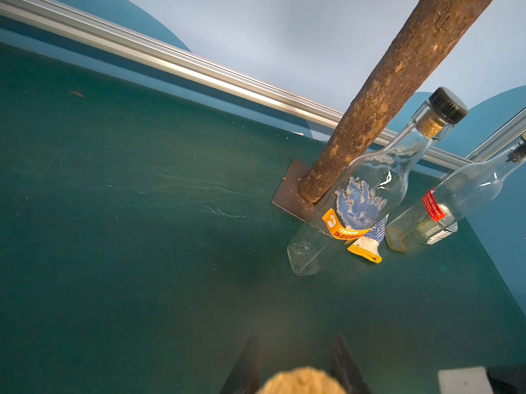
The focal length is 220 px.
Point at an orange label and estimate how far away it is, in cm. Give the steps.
Location: (340, 233)
Edges: (322, 217), (359, 237)
Span in pixels = √((359 - 322)² + (237 - 217)²) = 42 px
Physical span ≈ 4.8 cm
Distance from the camera = focal length × physical span / span in pixels = 220 × 4.8 / 42 = 25.1 cm
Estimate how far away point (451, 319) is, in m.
0.420
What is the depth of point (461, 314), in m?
0.440
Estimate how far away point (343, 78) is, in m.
0.480
